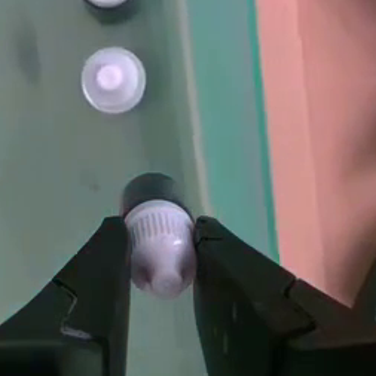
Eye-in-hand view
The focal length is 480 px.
Figure out whether the point at (301, 330) or the small white-capped bottle at (158, 243) is nearer the camera. Answer in a sentence.
In this photo, of the small white-capped bottle at (158, 243) and the point at (301, 330), the one closer to the camera is the point at (301, 330).
Figure out whether the point at (111, 94) or the point at (287, 128) is nearer the camera. Answer in a sentence.
In this photo, of the point at (287, 128) and the point at (111, 94), the one closer to the camera is the point at (111, 94).
Figure out whether the point at (266, 67) or the point at (143, 265) is nearer the camera. Answer in a sentence.
In this photo, of the point at (143, 265) and the point at (266, 67), the one closer to the camera is the point at (143, 265).
Could you tell me how far apart the point at (287, 128) and the point at (143, 265) really are? Answer in a sentence.
The direct distance between the point at (287, 128) and the point at (143, 265) works out to 93 mm.
Determine the distance from the point at (295, 259) to the small white-capped bottle at (158, 243). Answer in a sentence.
The Euclidean distance from the point at (295, 259) to the small white-capped bottle at (158, 243) measures 92 mm.
From the point at (233, 30), how far is the point at (111, 94)? Answer in a sentence.
The segment joining the point at (233, 30) and the point at (111, 94) has a length of 60 mm.
How much is the distance from the point at (301, 330) to the point at (266, 67)? Answer in a sentence.
As the crow flies, the point at (301, 330) to the point at (266, 67) is 117 mm.
